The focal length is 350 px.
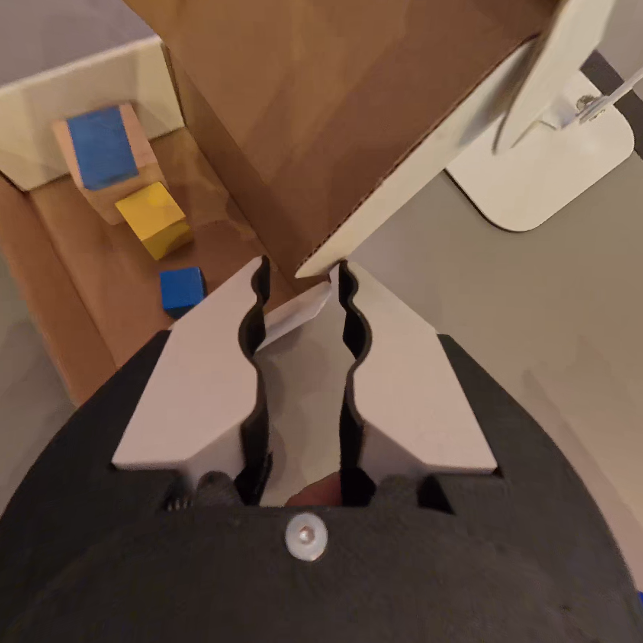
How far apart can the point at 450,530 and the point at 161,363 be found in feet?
0.220

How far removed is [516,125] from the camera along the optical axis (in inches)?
3.53

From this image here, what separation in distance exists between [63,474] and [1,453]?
6.00 inches

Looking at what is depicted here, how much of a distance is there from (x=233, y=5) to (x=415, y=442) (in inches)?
6.81

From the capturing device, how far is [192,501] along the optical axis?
0.068m

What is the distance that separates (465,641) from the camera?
4.5cm

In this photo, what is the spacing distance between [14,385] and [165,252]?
0.099 m

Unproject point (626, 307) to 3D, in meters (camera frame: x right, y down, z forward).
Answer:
(0.208, -0.011, 0.250)

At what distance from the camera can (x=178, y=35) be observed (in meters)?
0.150

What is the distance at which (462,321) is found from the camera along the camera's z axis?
22.5cm

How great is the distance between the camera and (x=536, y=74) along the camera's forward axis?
0.240 ft

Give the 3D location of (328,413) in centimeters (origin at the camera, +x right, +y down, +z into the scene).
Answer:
(0.3, 5.0, 19.7)

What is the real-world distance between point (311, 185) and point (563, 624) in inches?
5.44

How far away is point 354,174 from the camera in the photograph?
129 mm

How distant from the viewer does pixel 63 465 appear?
0.062 meters

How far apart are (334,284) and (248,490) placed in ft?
0.394

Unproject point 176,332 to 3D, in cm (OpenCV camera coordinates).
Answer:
(-3.9, 0.3, 9.2)

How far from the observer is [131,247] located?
190 mm
